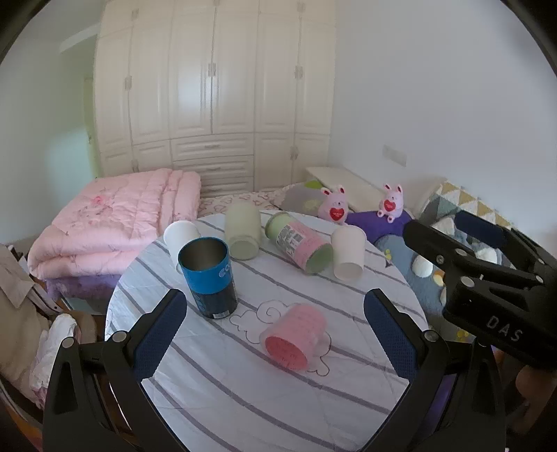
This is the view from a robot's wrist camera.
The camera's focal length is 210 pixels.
which one is more distant the point at [370, 356] or the point at [228, 148] point at [228, 148]
Can you tell if the point at [174, 118] is closer to the camera than the point at [272, 213]? Yes or no? no
For this image, determine the depth of the point at [183, 279]. [cm] 35.1
What's the distance from my viewpoint to the point at [420, 149] in cm? 101.8
How far is the point at [183, 279] from the point at [228, 148] in cm? 178.0
From the camera, how far is the point at [337, 219] in cm? 77.0
